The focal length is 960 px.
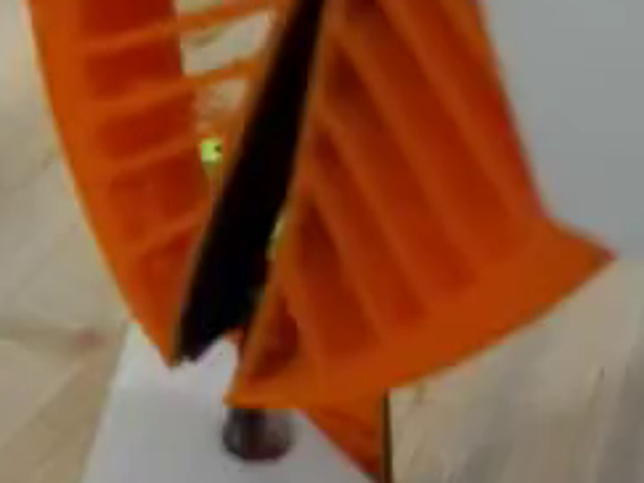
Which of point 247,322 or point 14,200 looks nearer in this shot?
point 247,322

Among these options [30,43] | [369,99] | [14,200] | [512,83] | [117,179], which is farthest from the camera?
[30,43]

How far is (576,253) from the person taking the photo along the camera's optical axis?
10.8 centimetres

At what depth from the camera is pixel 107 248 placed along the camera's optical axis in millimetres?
147

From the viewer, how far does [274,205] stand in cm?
14.0

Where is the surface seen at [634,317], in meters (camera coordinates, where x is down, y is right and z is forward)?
(0.033, 0.137, 0.416)

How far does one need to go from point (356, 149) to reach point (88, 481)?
0.049 metres

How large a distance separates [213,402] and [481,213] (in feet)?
0.207

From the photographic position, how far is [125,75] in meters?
0.138

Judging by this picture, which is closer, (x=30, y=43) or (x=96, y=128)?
(x=96, y=128)

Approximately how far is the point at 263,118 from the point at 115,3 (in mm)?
27

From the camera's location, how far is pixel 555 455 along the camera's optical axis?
356mm

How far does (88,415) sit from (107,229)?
8.99 inches

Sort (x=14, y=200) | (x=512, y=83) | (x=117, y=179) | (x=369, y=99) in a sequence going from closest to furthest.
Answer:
(x=512, y=83) → (x=369, y=99) → (x=117, y=179) → (x=14, y=200)

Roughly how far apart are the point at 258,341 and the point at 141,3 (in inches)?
1.97

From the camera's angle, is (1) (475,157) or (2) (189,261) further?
(2) (189,261)

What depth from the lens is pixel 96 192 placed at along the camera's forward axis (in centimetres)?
14.3

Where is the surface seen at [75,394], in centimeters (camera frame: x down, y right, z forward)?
(5.6, -9.0, 36.5)

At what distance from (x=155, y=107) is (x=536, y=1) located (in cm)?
6.3

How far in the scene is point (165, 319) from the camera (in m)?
0.148

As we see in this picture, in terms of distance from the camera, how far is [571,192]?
10.0 centimetres

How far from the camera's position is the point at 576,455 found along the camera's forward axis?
1.169 ft

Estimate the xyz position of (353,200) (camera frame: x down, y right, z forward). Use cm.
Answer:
(-0.5, 0.4, 12.5)
